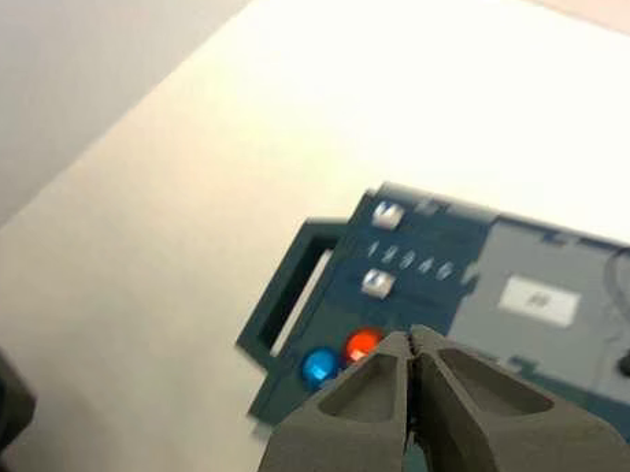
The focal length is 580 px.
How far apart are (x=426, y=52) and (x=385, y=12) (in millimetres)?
97

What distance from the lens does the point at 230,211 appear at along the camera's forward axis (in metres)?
0.63

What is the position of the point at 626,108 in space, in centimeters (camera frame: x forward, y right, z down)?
(55.1, 31.0, -12.7)

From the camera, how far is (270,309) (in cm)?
44.6

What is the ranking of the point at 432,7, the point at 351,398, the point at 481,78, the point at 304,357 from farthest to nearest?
the point at 432,7 → the point at 481,78 → the point at 304,357 → the point at 351,398

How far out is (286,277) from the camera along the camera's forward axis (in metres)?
0.46

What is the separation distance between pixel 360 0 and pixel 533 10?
0.22 metres

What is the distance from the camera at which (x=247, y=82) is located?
733 millimetres

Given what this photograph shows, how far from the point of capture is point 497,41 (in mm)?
650

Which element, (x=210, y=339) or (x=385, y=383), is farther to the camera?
(x=210, y=339)

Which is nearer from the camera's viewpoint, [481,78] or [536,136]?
[536,136]

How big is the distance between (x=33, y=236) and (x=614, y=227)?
0.62m

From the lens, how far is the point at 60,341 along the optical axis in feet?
1.98

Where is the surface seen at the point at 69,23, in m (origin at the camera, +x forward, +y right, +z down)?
(0.681, -0.271, -0.236)

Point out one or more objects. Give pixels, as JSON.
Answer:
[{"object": "blue button", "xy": [321, 368]}, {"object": "orange-red button", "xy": [362, 344]}]

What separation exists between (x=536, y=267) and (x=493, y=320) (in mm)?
50

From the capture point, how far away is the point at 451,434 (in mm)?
98

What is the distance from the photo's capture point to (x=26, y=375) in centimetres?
59.5
